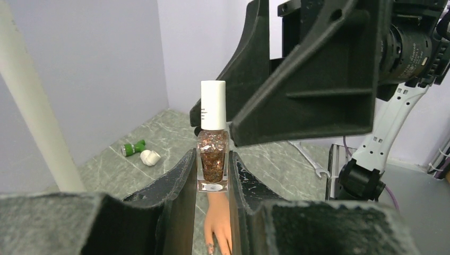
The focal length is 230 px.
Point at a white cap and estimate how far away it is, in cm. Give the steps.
Location: (213, 104)
Opposite edges: (213, 80), (213, 129)
Apparent size = 129 - 80 = 49 px
Actual size ≈ 3.1 cm
Distance = focal length · actual size / apparent size = 230 · 3.1 / 49 = 14.6 cm
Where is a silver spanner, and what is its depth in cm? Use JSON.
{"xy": [305, 156], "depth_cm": 76.4}
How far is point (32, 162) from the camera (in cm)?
57.4
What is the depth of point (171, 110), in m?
1.029
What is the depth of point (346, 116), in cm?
13.8
